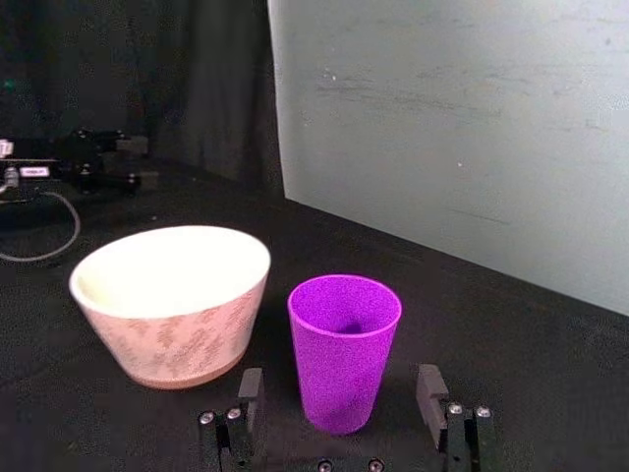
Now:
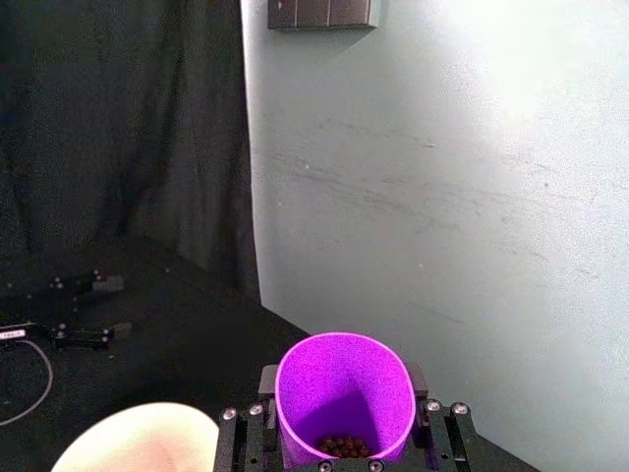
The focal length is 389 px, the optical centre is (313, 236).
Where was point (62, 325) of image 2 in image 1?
[86, 165]
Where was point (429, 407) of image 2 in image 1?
on the gripper
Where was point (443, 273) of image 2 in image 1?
[487, 169]
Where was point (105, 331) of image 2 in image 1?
[131, 175]
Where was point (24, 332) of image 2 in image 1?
[47, 171]
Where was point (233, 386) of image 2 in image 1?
hidden
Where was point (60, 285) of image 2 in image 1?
[83, 136]
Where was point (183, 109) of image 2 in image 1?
[203, 23]
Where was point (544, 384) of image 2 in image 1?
[604, 278]
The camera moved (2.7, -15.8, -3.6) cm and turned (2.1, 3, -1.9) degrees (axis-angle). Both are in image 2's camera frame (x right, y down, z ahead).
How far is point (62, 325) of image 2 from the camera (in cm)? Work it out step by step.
Same point in image 1: (86, 165)
Lens distortion: small
Corrected for the turn = (86, 165) rotated by (-2.1, -3, 1.9) degrees = (62, 170)
Shift in y = 170 - 325 = -155 px
Pixels from centre = 170 - 236 = -66 px
Depth = (focal length · move down - pixels from centre · move ahead) / shift = (389 · (-15.8) - (-66) · (-3.6)) / (-155) = (-6146.2 - 237.6) / (-155) = -6383.8 / (-155) = 41.2 cm
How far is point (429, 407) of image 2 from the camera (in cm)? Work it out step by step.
Same point in image 1: it moves with the camera, so can't triangulate
Depth ≈ 13.8 cm
